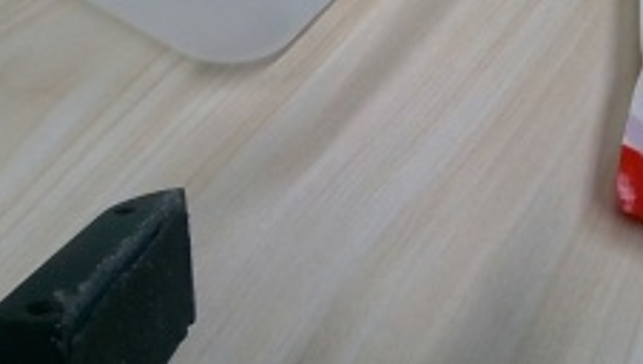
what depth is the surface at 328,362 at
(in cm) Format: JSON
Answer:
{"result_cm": 13.4}
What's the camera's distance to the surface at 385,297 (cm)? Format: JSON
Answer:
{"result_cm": 14.1}
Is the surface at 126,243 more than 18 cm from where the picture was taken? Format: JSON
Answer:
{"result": false}
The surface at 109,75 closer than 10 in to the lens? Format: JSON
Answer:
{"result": true}
